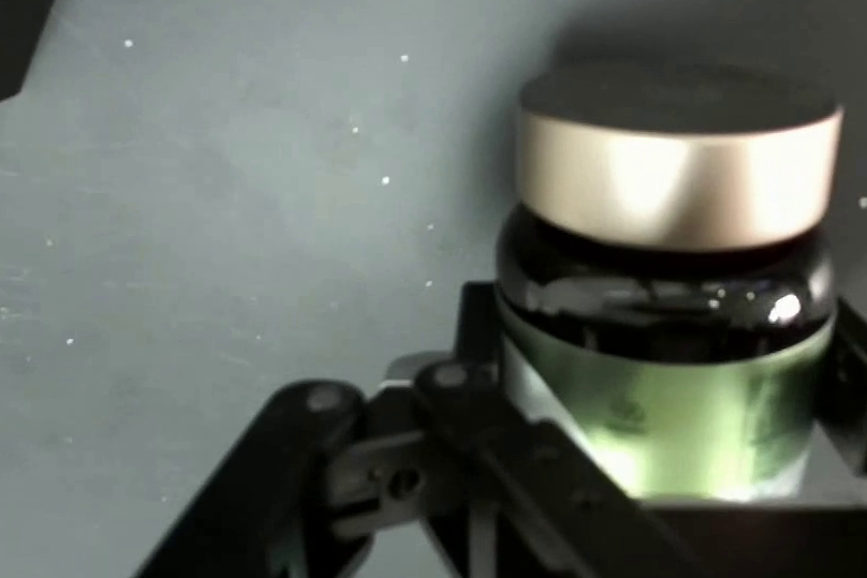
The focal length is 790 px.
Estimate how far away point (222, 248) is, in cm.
20.7
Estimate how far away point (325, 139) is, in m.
0.192
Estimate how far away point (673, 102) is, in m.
0.140
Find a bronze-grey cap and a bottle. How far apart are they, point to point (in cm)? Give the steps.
Bronze-grey cap: pixel (678, 153), depth ~ 12.3 cm
Bottle: pixel (663, 269), depth ~ 13.3 cm
Difference in the image plane ~ 1.8 cm
Depth difference = 13.3 - 12.3 = 1.0 cm
Total distance = sqrt(difference in the image plane**2 + depth difference**2) = sqrt(1.8**2 + 1.0**2) = 2.1 cm
